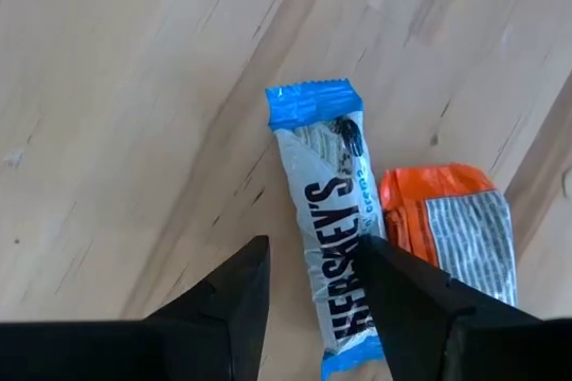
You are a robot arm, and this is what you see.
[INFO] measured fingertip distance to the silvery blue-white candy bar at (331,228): 0.6 inches
